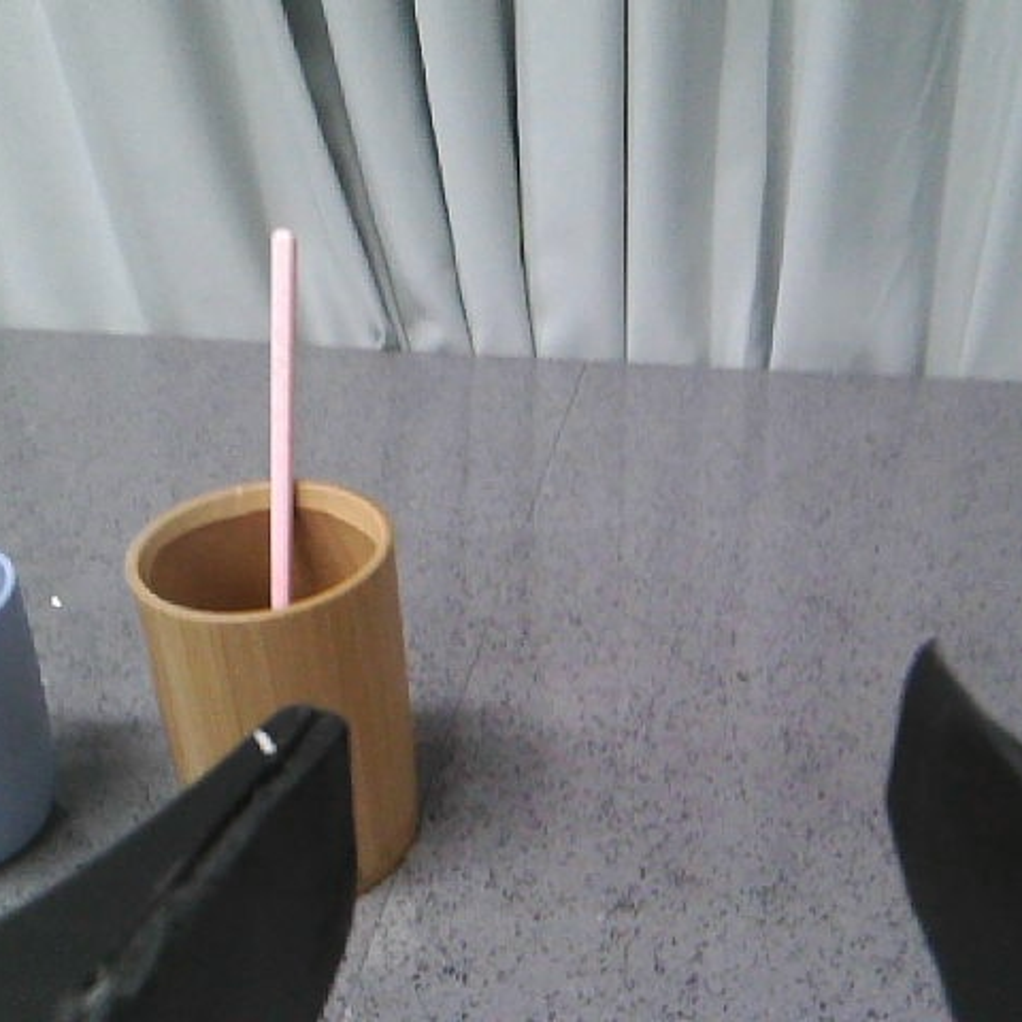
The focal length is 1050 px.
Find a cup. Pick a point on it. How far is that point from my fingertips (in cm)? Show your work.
Where the fingertips would meet: at (620, 774), depth ≈ 11.7 cm
Cup: at (233, 658), depth ≈ 30.9 cm
Forward = object depth - fingertip depth = 30.9 - 11.7 = 19.2 cm
Right of the fingertips ≈ -10.9 cm
Down from the fingertips ≈ 1.9 cm
Total distance = √(forward² + right² + down²) = √(19.2² + (-10.9)² + 1.9²) = 22.2 cm
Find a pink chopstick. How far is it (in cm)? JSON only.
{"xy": [282, 245], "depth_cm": 36.6}
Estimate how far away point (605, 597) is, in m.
0.534
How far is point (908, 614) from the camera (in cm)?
52.2
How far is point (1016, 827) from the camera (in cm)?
8.5
